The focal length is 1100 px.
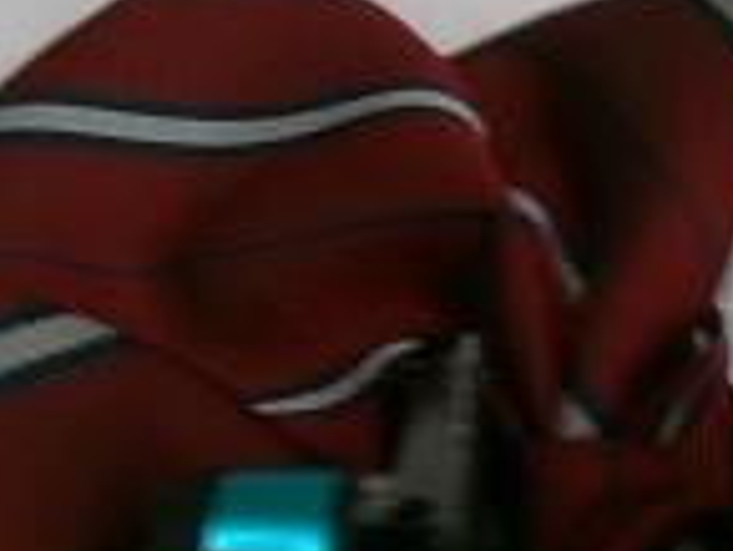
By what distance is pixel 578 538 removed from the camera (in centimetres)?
9.0

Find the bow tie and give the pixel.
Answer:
[189,209]

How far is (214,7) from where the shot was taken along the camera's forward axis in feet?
0.413

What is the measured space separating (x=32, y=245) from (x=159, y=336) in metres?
0.016

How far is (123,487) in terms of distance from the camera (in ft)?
0.323

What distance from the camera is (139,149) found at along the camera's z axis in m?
0.118

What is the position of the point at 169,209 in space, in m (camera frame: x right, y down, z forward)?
(-0.020, -0.006, 0.116)

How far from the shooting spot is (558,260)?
109 mm

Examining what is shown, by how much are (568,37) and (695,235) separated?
1.18 inches

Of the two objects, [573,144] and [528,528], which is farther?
[573,144]

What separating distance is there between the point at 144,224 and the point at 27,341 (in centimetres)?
1.8

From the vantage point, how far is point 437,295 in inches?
4.29

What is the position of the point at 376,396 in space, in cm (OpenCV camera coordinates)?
(0.1, 1.2, 10.6)

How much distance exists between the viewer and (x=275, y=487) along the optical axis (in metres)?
0.077

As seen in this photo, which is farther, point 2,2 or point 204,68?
point 2,2

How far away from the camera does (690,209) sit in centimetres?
10.5

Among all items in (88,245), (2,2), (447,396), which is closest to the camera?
(447,396)
